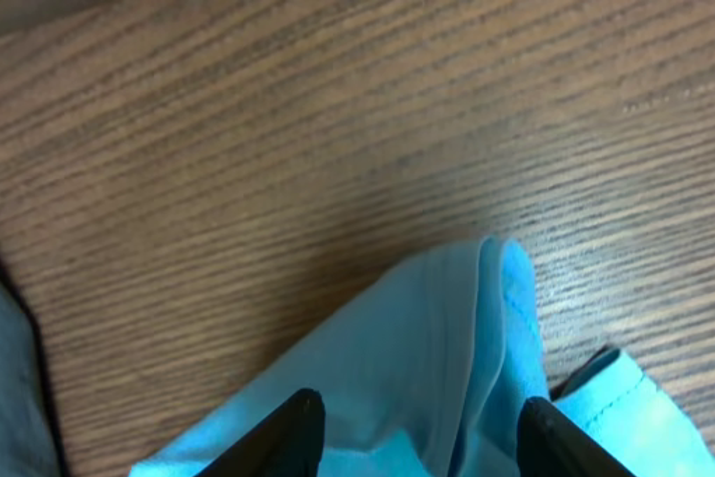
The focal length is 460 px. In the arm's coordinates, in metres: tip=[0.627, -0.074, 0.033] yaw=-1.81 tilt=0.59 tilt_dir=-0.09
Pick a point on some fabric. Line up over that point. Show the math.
Fabric: at (420, 358)
Going straight down, the gripper lands at: (428, 395)
Error right in the picture: about -0.002 m
Error up in the picture: about 0.009 m
Picture right, in the arm's axes = (cos(yaw), sin(yaw)) = (cos(-1.81), sin(-1.81)) = (-0.237, -0.972)
Picture up, in the arm's axes = (-sin(yaw), cos(yaw)) = (0.972, -0.237)
Move = error right * picture right + error up * picture up = -0.002 * (-0.237, -0.972) + 0.009 * (0.972, -0.237) = (0.009, 0.000) m
Goal = tip + move = (0.627, -0.074) + (0.009, 0.000) = (0.636, -0.074) m
Distance to move = sqrt(0.009^2 + 0.000^2) = 0.009 m
Lined up already (within 0.02 m)? 0.009 < 0.02, so yes
